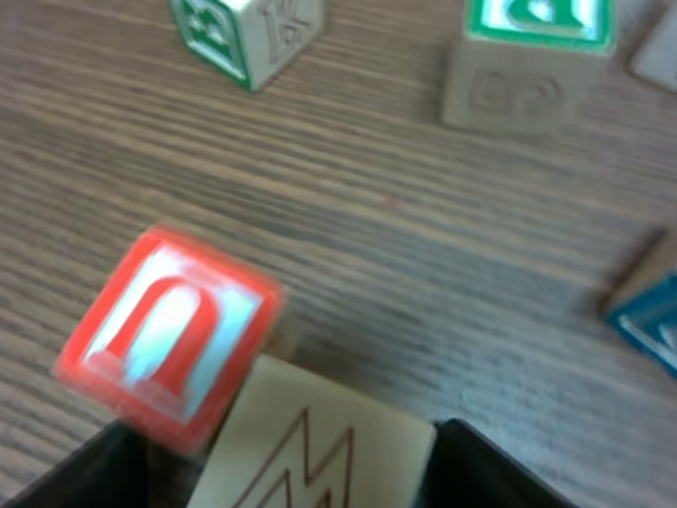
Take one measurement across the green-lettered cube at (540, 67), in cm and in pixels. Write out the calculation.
Physical size ≈ 3.1 cm
Endpoints: (450, 67), (601, 67)
Apparent size = 601 − 450 = 151 px
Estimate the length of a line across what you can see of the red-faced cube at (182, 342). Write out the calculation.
Physical size ≈ 2.9 cm
Endpoints: (99, 296), (242, 376)
Apparent size = √((242 − 99)² + (376 − 296)²) = 164 px
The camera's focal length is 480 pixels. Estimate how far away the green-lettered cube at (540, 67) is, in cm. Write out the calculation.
Distance from the camera = focal length × physical size ÷ apparent size = 480 × 3.1 ÷ 151 = 9.9 cm
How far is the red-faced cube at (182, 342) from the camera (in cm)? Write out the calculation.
Distance from the camera = focal length × physical size ÷ apparent size = 480 × 2.9 ÷ 164 = 8.5 cm
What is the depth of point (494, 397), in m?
0.102
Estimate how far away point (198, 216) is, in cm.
12.3
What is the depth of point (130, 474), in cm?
8.2
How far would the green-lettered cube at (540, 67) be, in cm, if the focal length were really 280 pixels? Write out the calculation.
Distance from the camera = focal length × physical size ÷ apparent size = 280 × 3.1 ÷ 151 = 5.7 cm
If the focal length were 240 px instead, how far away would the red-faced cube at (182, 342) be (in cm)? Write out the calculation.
Distance from the camera = focal length × physical size ÷ apparent size = 240 × 2.9 ÷ 164 = 4.2 cm
